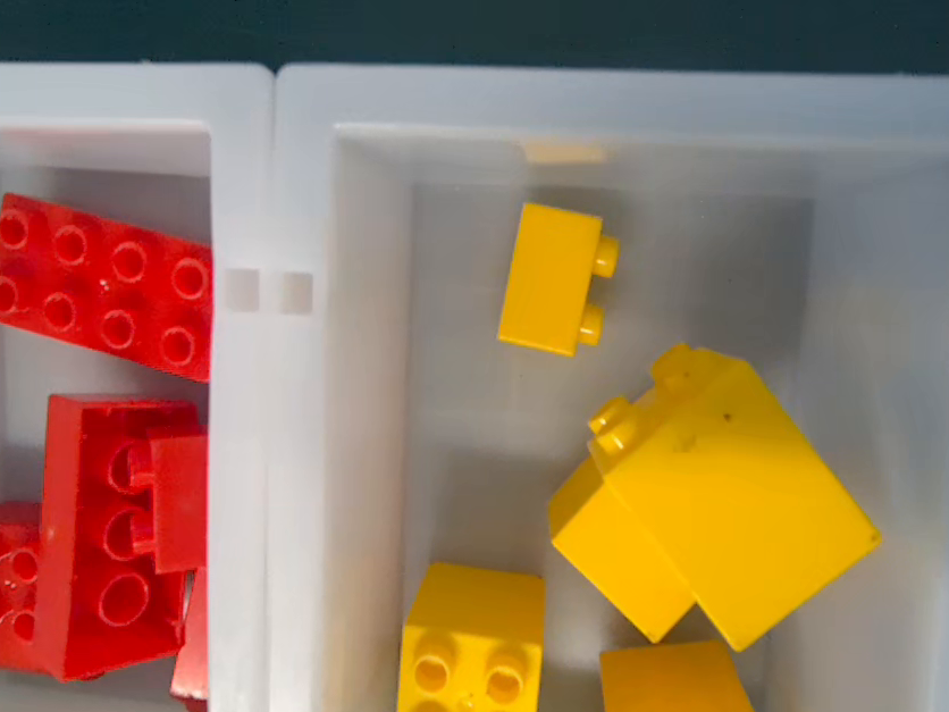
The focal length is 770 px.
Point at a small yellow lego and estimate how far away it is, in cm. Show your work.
Pixel: (471, 644)
Opposite edges: (400, 665), (539, 680)
Span in pixels = √((539 − 400)² + (680 − 665)²) = 140 px
Real span ≈ 3.1 cm
Distance = focal length × real span ÷ span in pixels = 770 × 3.1 ÷ 140 = 17.1 cm
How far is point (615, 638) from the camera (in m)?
0.203
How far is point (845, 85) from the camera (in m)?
0.115
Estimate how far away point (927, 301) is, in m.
0.132
